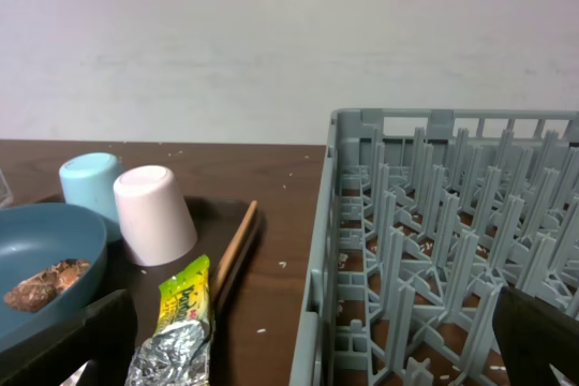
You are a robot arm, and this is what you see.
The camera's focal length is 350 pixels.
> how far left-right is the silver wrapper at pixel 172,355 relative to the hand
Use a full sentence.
To line the gripper up with the silver wrapper at pixel 172,355, it needs to move 10.1 cm to the left.
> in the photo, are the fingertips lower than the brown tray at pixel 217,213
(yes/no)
Yes.
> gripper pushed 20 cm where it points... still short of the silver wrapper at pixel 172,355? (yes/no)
No.
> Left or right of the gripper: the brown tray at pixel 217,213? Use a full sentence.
Relative to the gripper, the brown tray at pixel 217,213 is on the left.
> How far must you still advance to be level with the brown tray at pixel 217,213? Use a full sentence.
Counting only the direction the gripper points, the brown tray at pixel 217,213 is ahead of the jaw tips by 30.8 cm.
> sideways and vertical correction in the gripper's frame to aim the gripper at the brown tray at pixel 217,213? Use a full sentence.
The sideways and vertical offset from the gripper's axis to the brown tray at pixel 217,213 is 12.6 cm to the left and 13.3 cm down.
